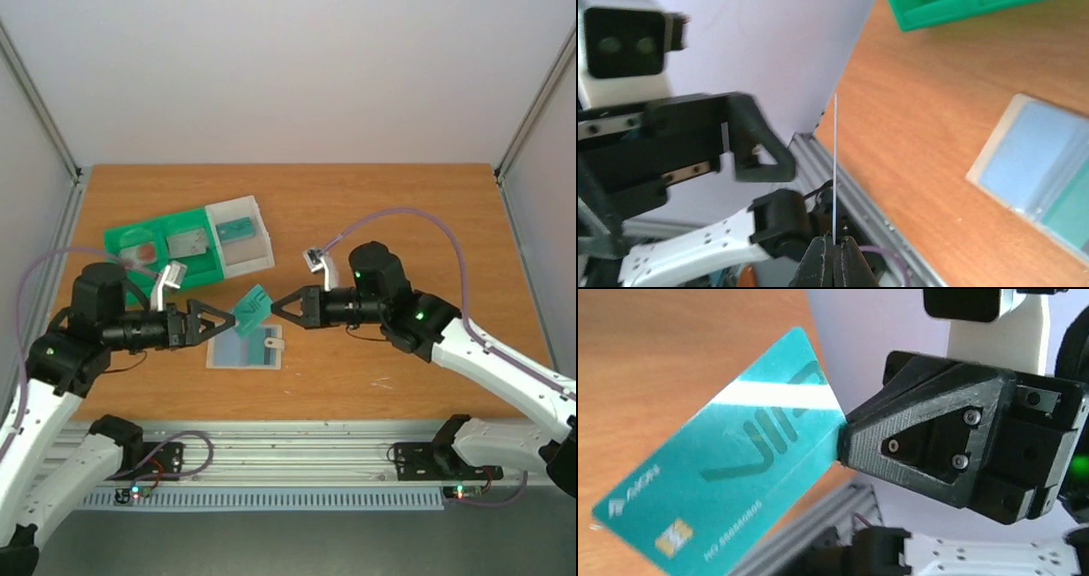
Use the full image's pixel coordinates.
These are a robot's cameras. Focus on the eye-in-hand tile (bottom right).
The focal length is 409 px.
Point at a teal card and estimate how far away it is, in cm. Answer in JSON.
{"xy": [724, 480], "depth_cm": 12.9}
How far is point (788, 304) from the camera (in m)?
0.694
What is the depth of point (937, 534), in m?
0.830
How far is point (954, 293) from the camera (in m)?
0.183
